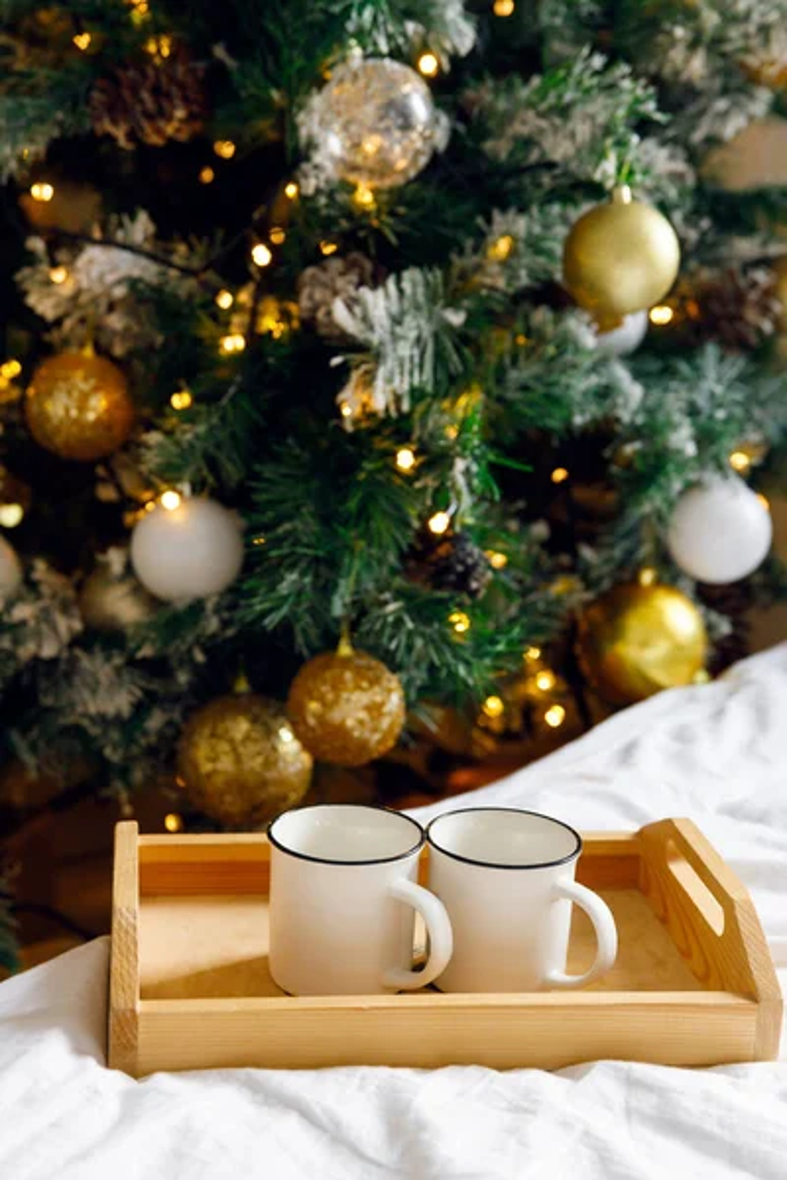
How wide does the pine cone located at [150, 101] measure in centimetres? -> 6.5 cm.
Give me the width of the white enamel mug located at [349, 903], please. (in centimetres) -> 9.2 cm.
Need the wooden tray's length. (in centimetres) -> 31.2 cm.
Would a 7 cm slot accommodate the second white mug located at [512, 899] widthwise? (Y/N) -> N.
